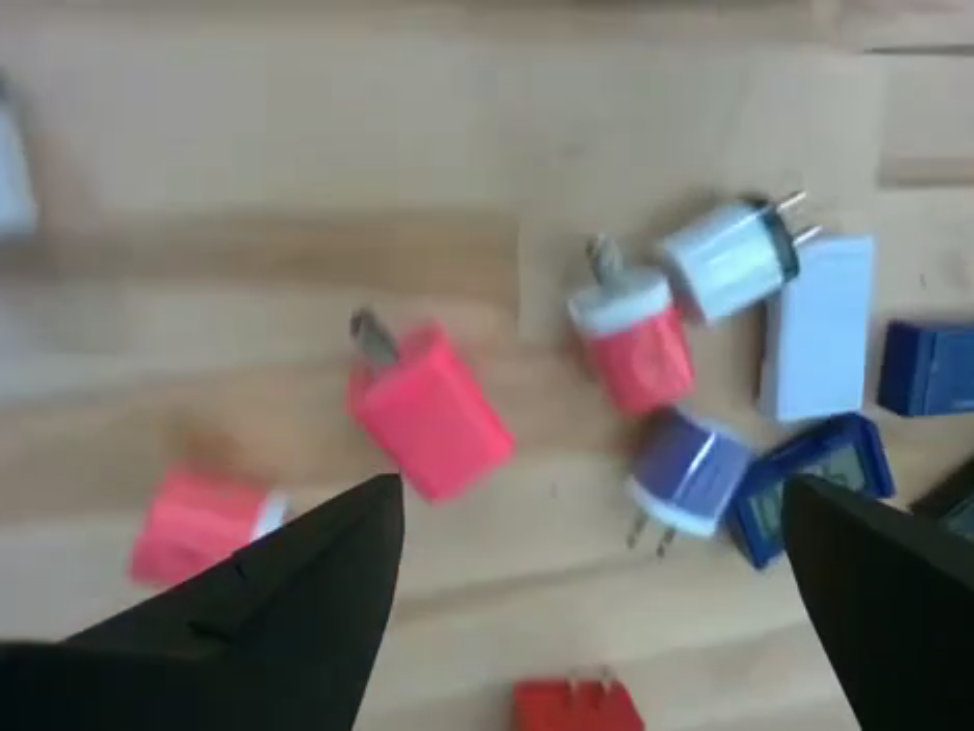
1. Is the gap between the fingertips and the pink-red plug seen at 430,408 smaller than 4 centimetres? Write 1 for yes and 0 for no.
0
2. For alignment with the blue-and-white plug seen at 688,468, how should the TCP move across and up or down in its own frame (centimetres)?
Right: 3.8 centimetres; down: 4.4 centimetres
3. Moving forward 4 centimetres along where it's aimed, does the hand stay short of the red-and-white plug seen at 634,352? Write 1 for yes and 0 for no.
1
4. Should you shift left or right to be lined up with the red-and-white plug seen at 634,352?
Right
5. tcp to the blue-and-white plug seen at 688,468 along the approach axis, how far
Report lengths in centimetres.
9.6 centimetres
